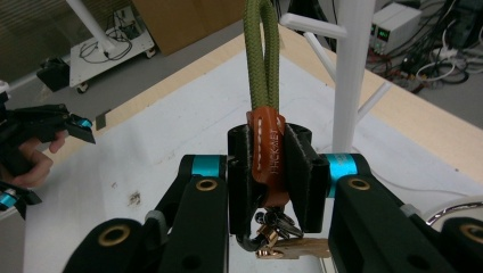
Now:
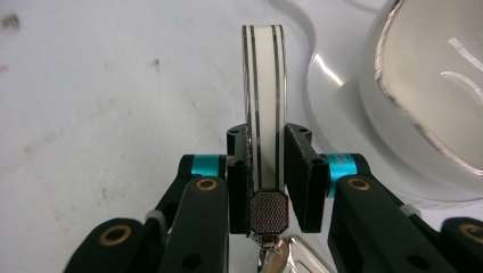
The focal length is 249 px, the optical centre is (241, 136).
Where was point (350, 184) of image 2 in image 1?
on the gripper
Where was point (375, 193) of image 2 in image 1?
on the gripper
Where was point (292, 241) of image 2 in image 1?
out of view
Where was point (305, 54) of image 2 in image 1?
hidden
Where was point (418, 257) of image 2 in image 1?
on the gripper
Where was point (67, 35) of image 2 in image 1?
hidden
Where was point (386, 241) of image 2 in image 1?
on the gripper
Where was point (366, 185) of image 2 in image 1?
on the gripper
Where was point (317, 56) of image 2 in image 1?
hidden
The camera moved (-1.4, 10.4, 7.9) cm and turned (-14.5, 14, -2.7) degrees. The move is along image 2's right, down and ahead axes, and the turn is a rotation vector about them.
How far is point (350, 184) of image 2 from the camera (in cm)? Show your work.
Same point in image 1: it moves with the camera, so can't triangulate
Depth by eye ≈ 6.7 cm
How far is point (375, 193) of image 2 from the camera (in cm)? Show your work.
Same point in image 1: it moves with the camera, so can't triangulate
Depth by eye ≈ 6.3 cm
